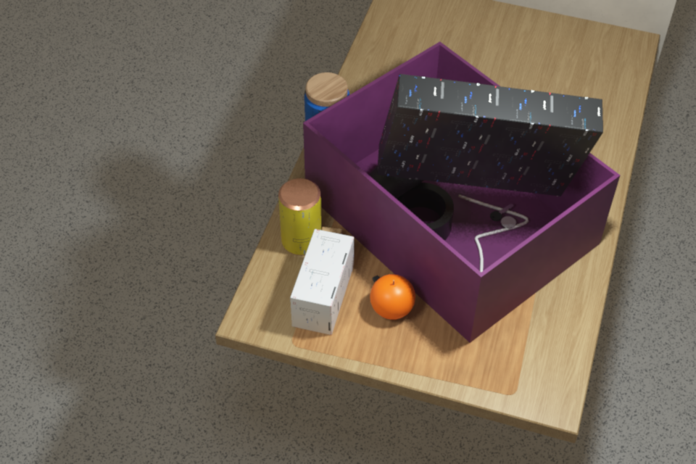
**the camera and the can near column 299, row 214 less than 400 centimeters apart? Reply YES or NO.**
YES.

**Which of these is closer to the viewer: the key near column 499, row 214 or the box near column 487, row 135? Tell me briefly.**
The nearer one is the box.

**Estimate the distance that separates pixel column 444, row 304 and the box near column 487, row 135. Tell me briefly.**
It comes to 28 centimeters.

**Measure how far the can near column 299, row 214 and the key near column 499, row 214 are from each other. Tell me briefly.**
approx 35 centimeters

**quick check: pixel column 477, row 244 or pixel column 409, row 438 closer to cam? Tell me briefly.**
Should be pixel column 477, row 244.

**pixel column 442, row 216 or pixel column 48, row 307 nearer to camera
Tell me briefly.**
It's pixel column 442, row 216.

